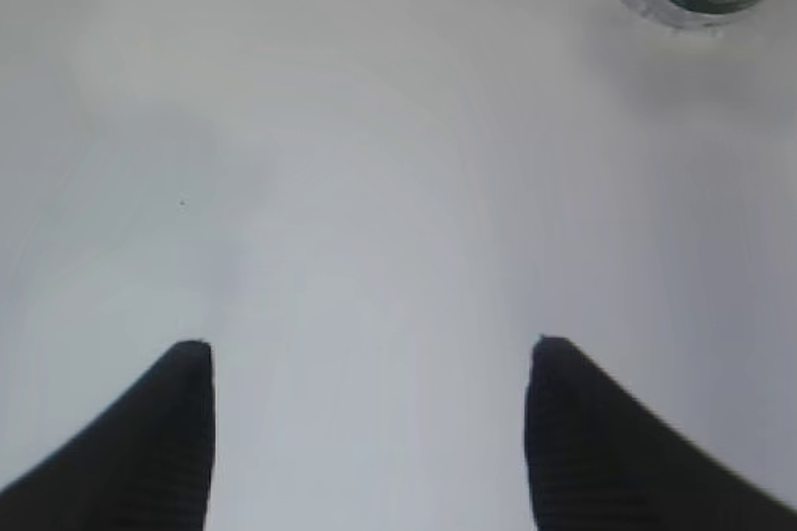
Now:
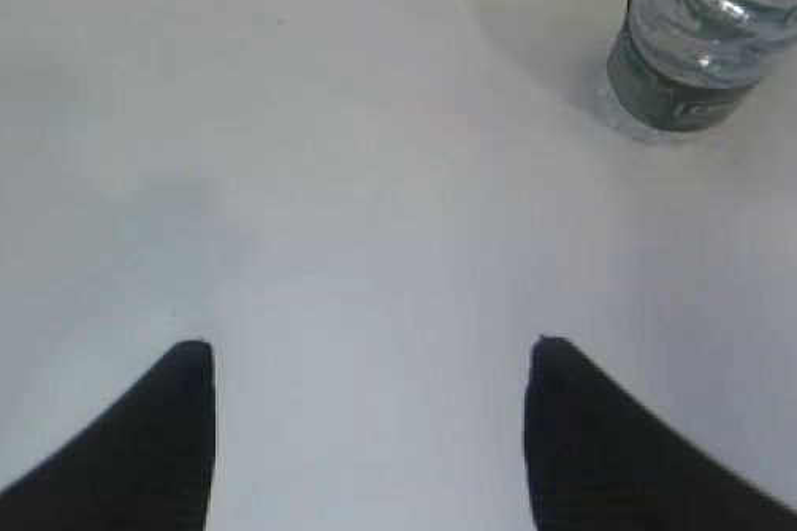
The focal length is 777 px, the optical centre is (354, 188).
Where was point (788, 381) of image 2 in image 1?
out of view
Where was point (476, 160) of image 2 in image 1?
[497, 48]
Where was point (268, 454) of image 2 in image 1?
[286, 341]
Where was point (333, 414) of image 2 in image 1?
[350, 304]
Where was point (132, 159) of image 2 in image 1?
[141, 49]
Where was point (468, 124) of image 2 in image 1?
[489, 9]
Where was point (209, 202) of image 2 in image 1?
[222, 93]
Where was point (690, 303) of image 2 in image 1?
[714, 192]
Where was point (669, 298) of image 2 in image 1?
[693, 188]
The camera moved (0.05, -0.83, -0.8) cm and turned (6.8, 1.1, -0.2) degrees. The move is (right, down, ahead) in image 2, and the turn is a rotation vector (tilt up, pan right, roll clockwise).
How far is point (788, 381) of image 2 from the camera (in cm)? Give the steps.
Match in image 1: out of view, so can't triangulate
Depth by eye ≈ 33.7 cm
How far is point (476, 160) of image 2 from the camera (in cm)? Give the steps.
Match in image 1: (497, 48)
Lens distortion: small
With the camera's turn undone = (497, 48) rotated by (-6.8, -1.1, 0.2) degrees = (480, 142)
Shift in y = 142 − 160 = -18 px
Pixels from centre = 142 − 188 = -46 px
Depth = (focal length × move down − pixels from centre × move ahead) / shift = (777 × (-0.83) − (-46) × (-0.8)) / (-18) = (-644.91 − 36.8) / (-18) = -681.71 / (-18) = 37.9 cm
